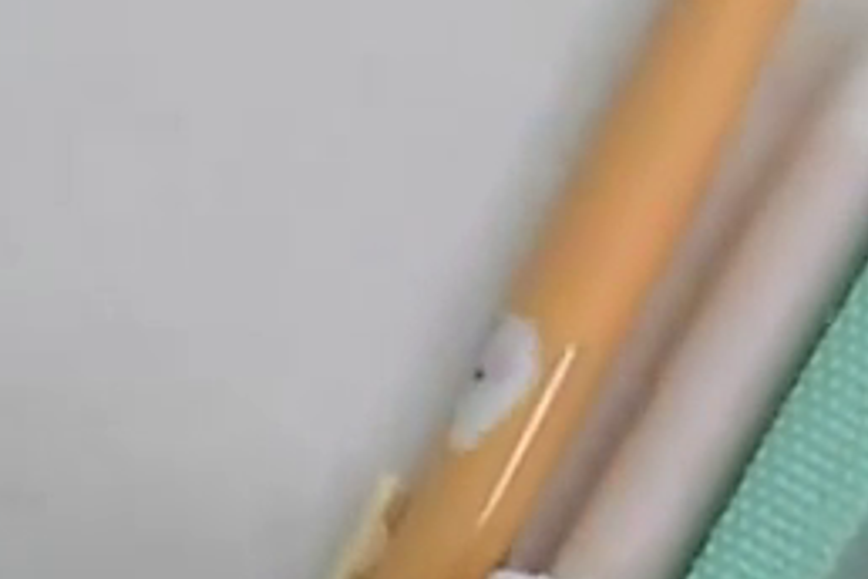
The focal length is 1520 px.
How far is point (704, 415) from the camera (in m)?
0.14
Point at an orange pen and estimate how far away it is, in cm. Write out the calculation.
Position in the image: (627, 210)
Opposite edges: (575, 174), (685, 231)
Apparent span = √((685 - 575)² + (231 - 174)²) = 124 px
Physical span ≈ 1.2 cm
Depth = focal length · physical span / apparent span = 1520 · 1.2 / 124 = 14.7 cm
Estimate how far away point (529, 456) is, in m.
0.15
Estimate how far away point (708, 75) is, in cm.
14.7
